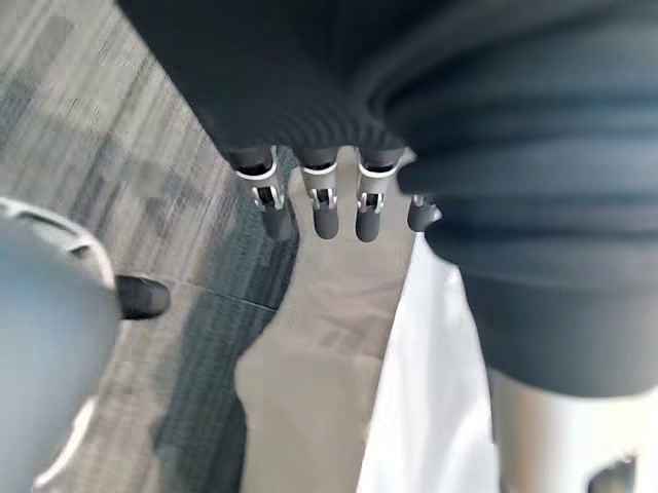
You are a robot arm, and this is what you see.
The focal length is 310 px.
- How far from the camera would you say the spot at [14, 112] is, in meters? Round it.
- Somewhere near 0.53 m.
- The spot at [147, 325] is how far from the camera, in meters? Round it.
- Approximately 0.55 m.
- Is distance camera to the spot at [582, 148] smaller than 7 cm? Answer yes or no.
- Yes
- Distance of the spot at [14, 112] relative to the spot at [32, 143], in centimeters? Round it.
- The distance is about 6 cm.
